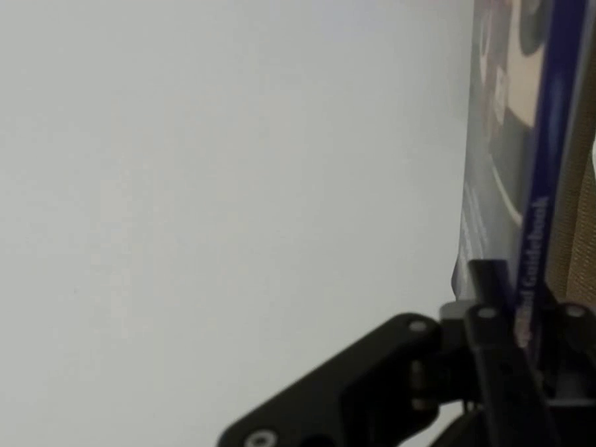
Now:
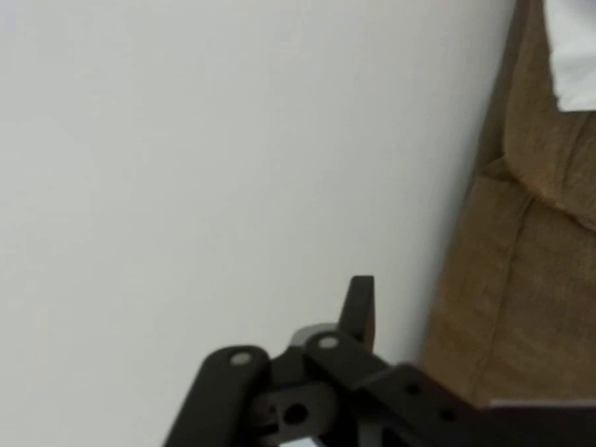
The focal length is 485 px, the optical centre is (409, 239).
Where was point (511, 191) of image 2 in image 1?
hidden
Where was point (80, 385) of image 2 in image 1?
out of view
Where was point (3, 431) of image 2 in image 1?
out of view
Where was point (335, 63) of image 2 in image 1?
[365, 271]
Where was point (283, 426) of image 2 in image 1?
on the gripper
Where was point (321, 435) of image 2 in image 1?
on the gripper
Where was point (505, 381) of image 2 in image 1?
out of view
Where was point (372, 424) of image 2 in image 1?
on the gripper
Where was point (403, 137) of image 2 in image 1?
hidden
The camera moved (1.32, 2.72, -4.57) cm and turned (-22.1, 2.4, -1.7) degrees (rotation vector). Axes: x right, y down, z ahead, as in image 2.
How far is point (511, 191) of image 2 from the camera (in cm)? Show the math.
Same point in image 1: hidden, so can't triangulate
Estimated depth ≈ 50.3 cm
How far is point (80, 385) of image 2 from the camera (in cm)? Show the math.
Same point in image 1: out of view, so can't triangulate
Estimated depth ≈ 41.7 cm
